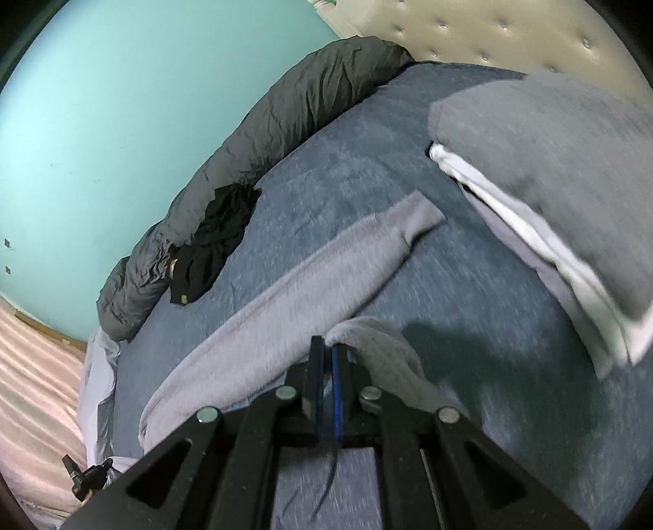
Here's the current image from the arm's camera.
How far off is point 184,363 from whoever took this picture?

51.2 cm

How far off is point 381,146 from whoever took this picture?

48.5 cm

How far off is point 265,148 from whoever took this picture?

69.2 cm

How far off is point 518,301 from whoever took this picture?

21.4 cm

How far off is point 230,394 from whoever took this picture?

39.0 cm

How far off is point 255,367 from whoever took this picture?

38.3 cm

